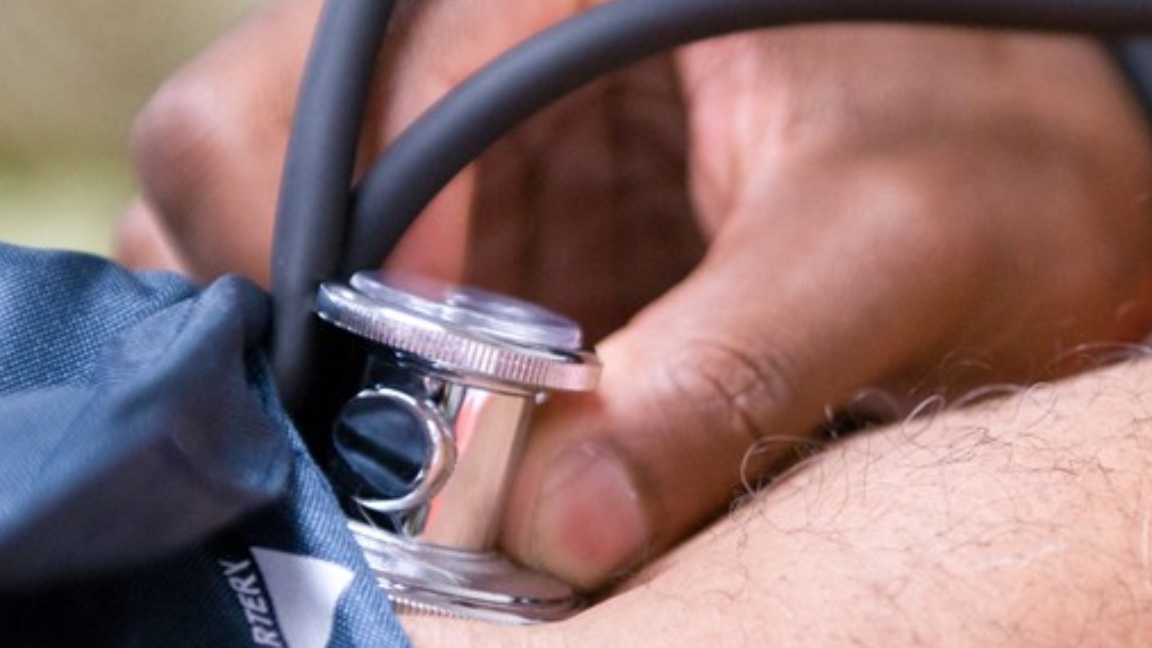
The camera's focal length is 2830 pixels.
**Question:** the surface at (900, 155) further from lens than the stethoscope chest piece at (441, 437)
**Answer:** Yes

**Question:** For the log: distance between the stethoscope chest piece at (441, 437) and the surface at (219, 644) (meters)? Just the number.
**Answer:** 0.039

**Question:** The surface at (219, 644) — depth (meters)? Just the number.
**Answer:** 0.291

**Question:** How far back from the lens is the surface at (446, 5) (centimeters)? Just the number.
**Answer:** 36.4

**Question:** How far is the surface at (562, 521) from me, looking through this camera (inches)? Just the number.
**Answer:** 13.0

